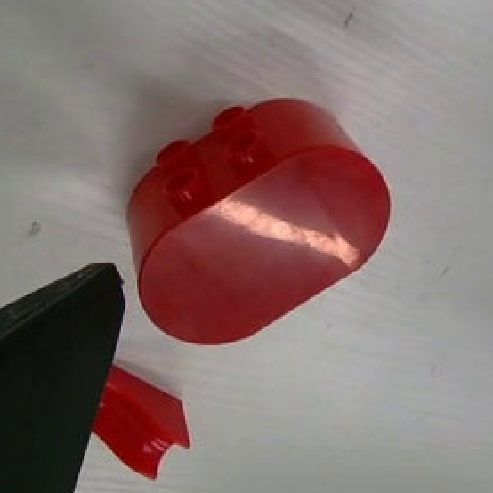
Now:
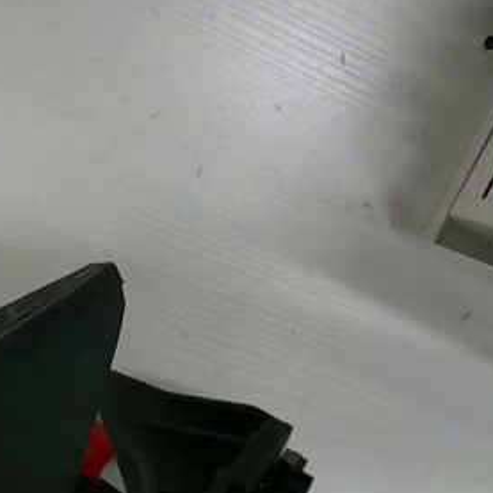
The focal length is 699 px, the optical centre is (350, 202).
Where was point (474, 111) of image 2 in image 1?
out of view
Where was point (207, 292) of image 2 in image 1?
hidden
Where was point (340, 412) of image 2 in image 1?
[484, 370]
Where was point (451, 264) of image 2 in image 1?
out of view
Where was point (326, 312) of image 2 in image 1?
out of view
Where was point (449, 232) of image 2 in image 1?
out of view
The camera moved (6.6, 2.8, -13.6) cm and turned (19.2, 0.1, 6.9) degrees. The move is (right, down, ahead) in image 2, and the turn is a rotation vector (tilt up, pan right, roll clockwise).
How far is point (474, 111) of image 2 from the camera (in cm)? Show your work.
Same point in image 1: out of view, so can't triangulate
Estimated depth ≈ 36.7 cm
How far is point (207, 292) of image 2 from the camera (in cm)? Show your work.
Same point in image 1: hidden, so can't triangulate
Estimated depth ≈ 32.4 cm
